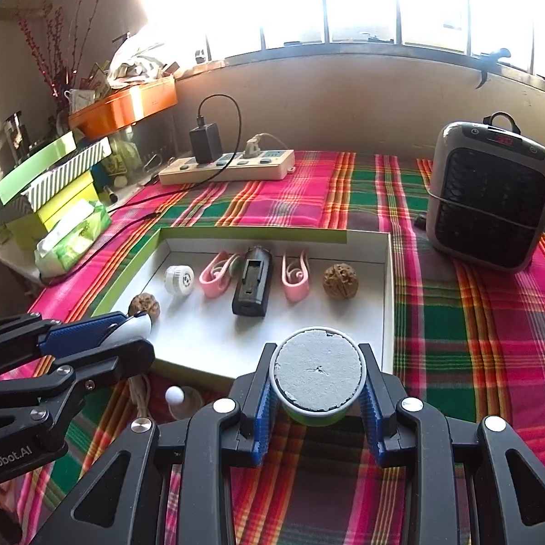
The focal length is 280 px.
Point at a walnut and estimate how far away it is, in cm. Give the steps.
Location: (340, 278)
Edges: (322, 281), (358, 281)
Size in pixels = 358 − 322 = 36 px
Physical size ≈ 2.8 cm
Distance = focal length × physical size / size in pixels = 280 × 2.8 / 36 = 21.8 cm
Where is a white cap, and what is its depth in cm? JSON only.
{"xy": [180, 276], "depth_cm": 22.7}
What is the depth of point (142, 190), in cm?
46.5
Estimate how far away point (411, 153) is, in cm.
50.9
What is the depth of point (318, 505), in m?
0.123
